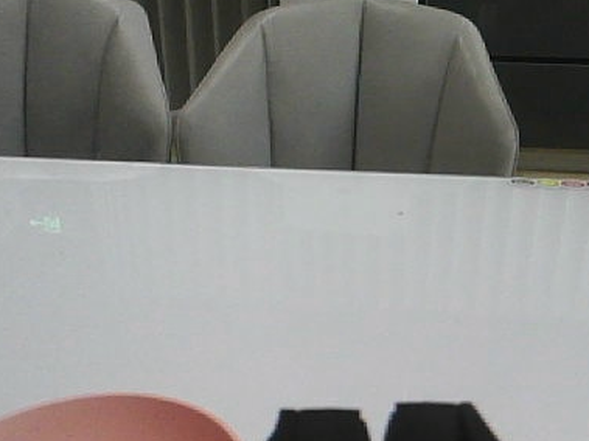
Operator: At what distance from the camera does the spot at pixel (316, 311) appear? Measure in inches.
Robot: 22.4
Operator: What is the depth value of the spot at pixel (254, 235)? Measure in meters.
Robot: 0.708
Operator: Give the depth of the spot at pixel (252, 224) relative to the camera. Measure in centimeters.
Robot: 73.3
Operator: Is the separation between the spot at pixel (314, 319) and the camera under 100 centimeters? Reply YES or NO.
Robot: YES
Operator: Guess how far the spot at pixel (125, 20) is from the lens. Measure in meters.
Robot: 1.171
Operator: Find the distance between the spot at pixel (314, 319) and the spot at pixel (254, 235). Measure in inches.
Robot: 6.7
